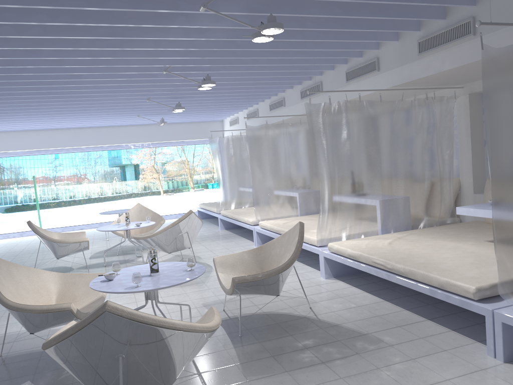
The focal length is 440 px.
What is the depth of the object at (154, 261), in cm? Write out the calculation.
Endpoints: (152, 248), (154, 273)
Real size ≈ 18.1 cm
Apparent size = √((154 - 152)² + (273 - 248)²) = 25 px
Distance = focal length × real size / apparent size = 440 × 18.1 / 25 = 318.6 cm
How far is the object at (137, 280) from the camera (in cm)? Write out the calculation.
Endpoints: (137, 272), (137, 287)
Real size ≈ 10.0 cm
Apparent size = 287 - 272 = 15 px
Distance = focal length × real size / apparent size = 440 × 10.0 / 15 = 293.3 cm
